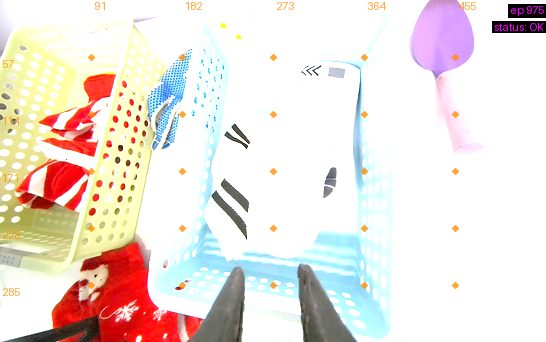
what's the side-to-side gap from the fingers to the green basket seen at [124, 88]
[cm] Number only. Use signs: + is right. -18.6
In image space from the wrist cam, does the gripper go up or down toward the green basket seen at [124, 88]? up
